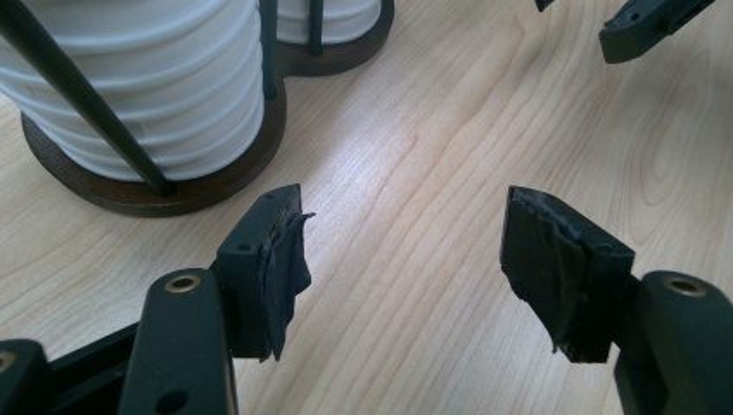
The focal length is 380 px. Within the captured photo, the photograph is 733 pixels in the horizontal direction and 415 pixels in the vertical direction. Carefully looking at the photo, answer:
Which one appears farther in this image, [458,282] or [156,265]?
[458,282]

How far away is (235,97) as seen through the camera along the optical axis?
13.6 cm

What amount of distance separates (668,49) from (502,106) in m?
0.170

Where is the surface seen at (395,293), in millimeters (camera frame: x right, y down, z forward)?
(12, 37, 165)

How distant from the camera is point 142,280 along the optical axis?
5.77 inches

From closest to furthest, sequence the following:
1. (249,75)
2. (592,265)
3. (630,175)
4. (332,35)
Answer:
1. (592,265)
2. (249,75)
3. (332,35)
4. (630,175)

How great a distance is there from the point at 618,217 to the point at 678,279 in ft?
0.537

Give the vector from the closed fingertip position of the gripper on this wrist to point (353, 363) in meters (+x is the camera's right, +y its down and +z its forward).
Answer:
(-0.015, 0.061, 0.038)

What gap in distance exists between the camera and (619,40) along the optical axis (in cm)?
15.4

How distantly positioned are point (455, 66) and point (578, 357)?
19.2 centimetres

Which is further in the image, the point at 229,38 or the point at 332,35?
the point at 332,35

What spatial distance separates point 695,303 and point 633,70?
0.877 feet

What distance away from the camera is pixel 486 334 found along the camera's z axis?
0.166 m

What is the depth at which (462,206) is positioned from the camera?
0.622 ft

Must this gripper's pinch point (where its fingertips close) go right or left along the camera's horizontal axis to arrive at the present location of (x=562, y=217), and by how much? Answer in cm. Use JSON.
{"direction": "right", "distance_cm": 3.3}

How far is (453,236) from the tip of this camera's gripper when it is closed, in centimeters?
7.8

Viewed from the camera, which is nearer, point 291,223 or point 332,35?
point 291,223

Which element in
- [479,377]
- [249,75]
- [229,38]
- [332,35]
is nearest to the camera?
[229,38]

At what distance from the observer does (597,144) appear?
227mm

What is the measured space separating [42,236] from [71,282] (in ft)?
0.077

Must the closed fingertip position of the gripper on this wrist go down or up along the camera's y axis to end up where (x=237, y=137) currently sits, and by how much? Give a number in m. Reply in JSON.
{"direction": "up", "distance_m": 0.030}

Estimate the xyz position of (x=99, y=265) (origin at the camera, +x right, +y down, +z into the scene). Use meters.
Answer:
(-0.104, 0.023, 0.146)

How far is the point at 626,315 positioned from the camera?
0.070 meters

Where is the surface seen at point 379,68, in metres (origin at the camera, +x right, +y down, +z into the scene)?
(0.007, -0.080, 0.216)

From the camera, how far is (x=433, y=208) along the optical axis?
186mm

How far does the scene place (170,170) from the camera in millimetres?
142
